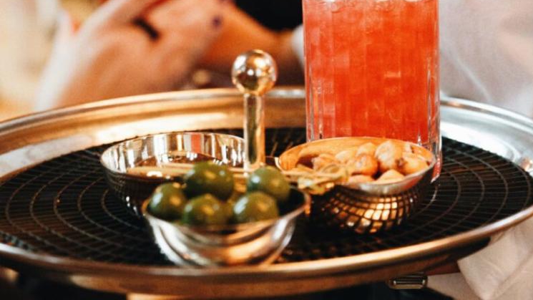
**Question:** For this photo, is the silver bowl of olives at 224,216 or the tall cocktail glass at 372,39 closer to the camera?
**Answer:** The silver bowl of olives.

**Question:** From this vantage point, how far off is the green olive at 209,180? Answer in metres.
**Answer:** Roughly 0.721 metres.

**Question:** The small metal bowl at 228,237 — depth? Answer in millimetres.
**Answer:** Roughly 679 millimetres.

